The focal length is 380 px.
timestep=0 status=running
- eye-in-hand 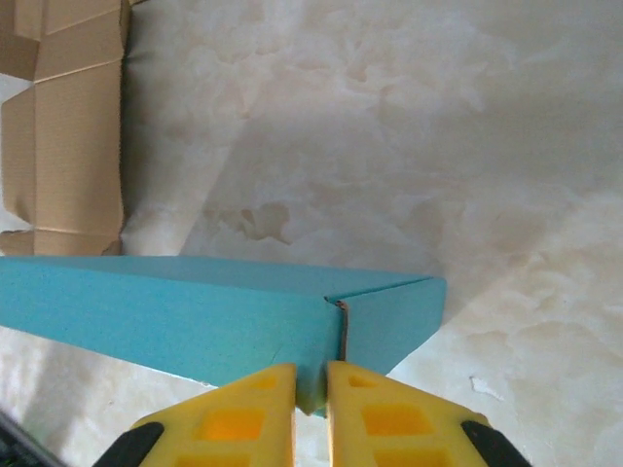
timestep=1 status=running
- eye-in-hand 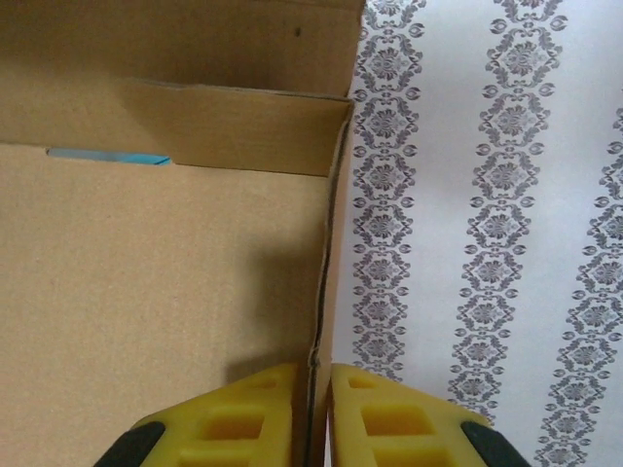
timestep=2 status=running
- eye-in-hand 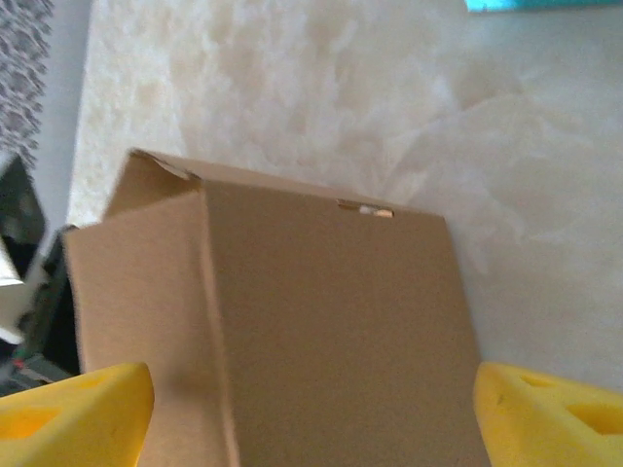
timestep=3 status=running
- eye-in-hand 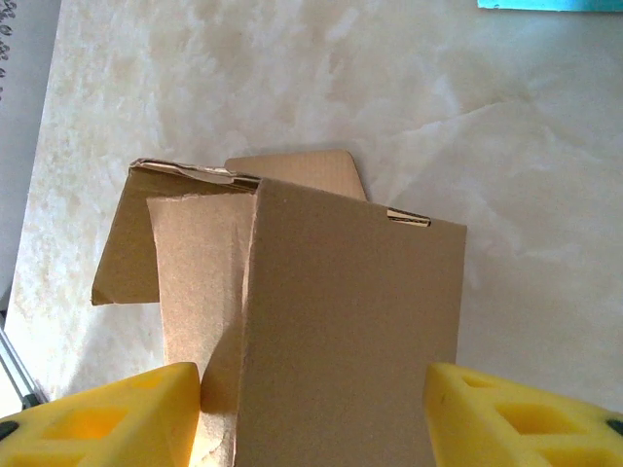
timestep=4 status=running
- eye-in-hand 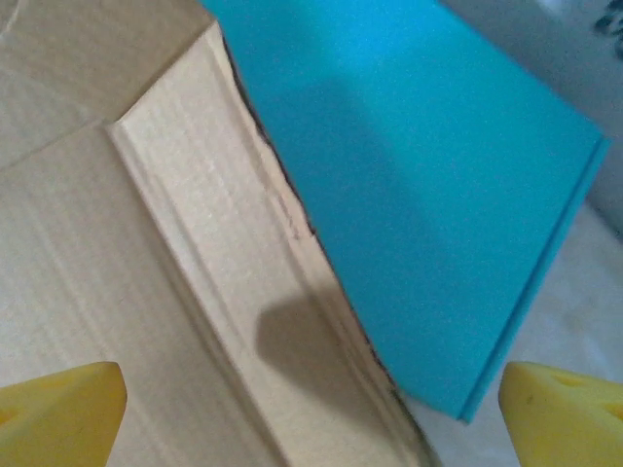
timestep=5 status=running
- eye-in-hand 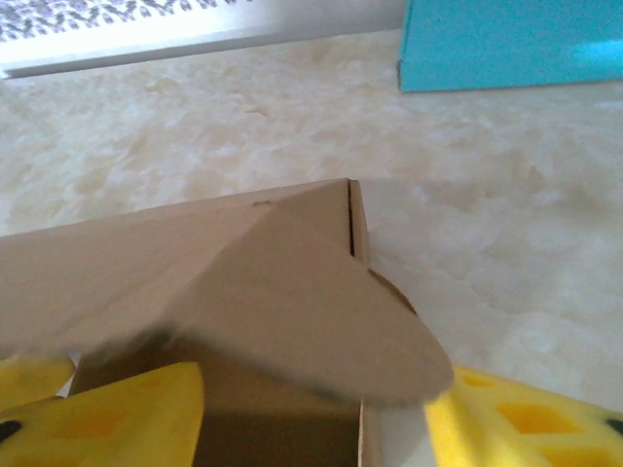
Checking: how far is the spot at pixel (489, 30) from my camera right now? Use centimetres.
29.9 centimeters
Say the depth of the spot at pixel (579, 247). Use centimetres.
22.0 centimeters
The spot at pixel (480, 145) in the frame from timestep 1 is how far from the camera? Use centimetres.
41.6 centimeters
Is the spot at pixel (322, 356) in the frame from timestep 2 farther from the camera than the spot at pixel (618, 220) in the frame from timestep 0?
no
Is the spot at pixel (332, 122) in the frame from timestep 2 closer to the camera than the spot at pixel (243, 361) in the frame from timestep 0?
no
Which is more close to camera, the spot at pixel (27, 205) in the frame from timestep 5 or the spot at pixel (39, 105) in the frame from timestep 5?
the spot at pixel (27, 205) in the frame from timestep 5
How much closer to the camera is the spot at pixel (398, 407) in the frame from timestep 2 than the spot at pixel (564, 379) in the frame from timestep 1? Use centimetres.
38.1 centimeters
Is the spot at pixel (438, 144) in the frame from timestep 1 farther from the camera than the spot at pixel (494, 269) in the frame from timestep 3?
yes
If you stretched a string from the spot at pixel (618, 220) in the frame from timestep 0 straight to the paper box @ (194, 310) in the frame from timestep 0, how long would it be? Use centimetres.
18.2 centimeters
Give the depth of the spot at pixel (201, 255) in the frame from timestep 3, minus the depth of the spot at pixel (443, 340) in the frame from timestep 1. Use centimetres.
-41.9 centimeters
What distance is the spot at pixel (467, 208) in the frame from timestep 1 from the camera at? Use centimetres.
44.3 centimeters
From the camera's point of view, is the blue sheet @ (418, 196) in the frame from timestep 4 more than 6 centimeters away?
yes
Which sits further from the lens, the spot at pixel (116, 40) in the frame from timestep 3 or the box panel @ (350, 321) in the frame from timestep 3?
the spot at pixel (116, 40) in the frame from timestep 3
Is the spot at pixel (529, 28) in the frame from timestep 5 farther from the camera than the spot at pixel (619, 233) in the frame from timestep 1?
no
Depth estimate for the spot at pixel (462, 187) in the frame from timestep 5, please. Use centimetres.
26.2 centimeters
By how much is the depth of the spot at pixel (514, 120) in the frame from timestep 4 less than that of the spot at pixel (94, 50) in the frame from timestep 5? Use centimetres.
38.7 centimeters
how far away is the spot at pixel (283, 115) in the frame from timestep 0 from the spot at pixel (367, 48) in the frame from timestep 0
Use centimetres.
6.6 centimeters
